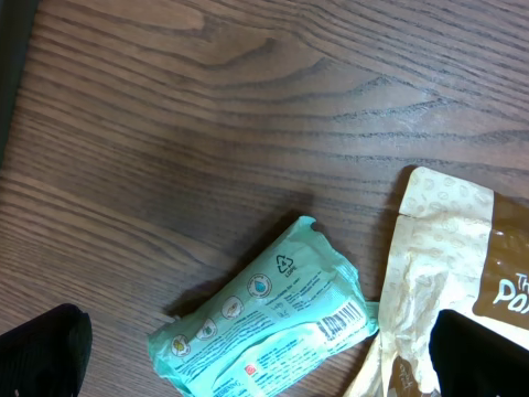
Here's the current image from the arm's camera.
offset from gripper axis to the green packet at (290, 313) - Right by 1.9 cm / down by 6.9 cm.
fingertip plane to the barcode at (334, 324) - 7.6 cm.
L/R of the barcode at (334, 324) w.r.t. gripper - Right.
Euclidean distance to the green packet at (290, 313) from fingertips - 10.5 cm.
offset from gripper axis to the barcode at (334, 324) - Right by 4.4 cm / down by 7.6 cm.
